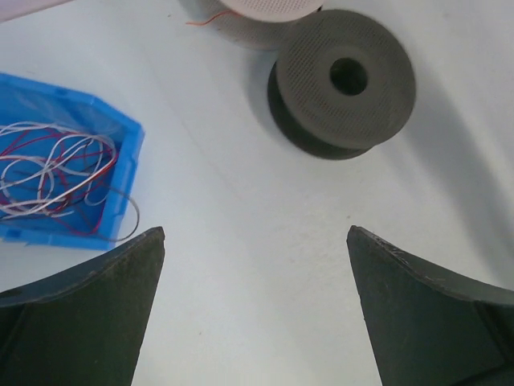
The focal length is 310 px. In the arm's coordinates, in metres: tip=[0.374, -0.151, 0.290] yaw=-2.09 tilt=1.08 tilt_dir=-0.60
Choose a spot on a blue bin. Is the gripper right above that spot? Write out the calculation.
Blue bin: pixel (120, 133)
Spot straight below the gripper: (225, 248)
Offset right in the image ~ -0.122 m
Offset up in the image ~ 0.124 m
Image right, in the arm's axes = (cos(yaw), sin(yaw)) = (cos(-2.09), sin(-2.09)) = (-0.496, -0.868)
Image up, in the arm's axes = (-sin(yaw), cos(yaw)) = (0.868, -0.496)
Move = offset right * image right + offset up * image up = -0.122 * (-0.496, -0.868) + 0.124 * (0.868, -0.496) = (0.168, 0.044) m
New position = tip + move = (0.374, -0.151) + (0.168, 0.044) = (0.542, -0.107) m
Distance to move = sqrt(0.168**2 + 0.044**2) = 0.174 m
Lined up (within 0.02 m)? 0.174 >= 0.02, so no
